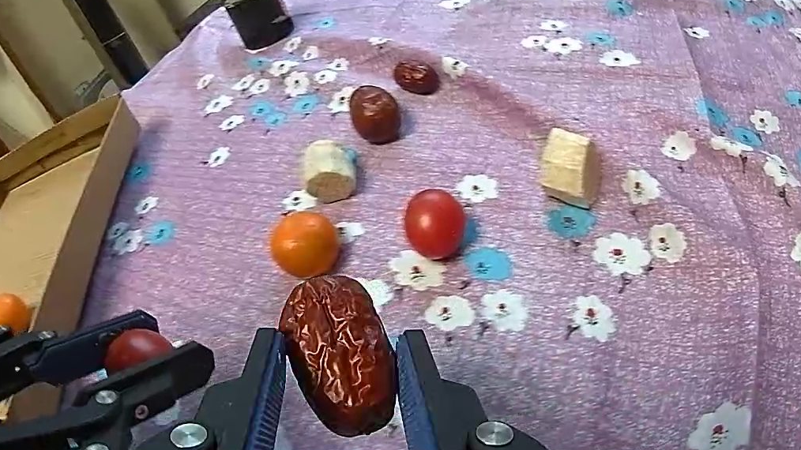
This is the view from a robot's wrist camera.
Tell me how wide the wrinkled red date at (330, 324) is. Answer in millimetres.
25 mm or so.
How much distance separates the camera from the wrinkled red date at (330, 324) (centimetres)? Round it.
Maybe 12 cm.
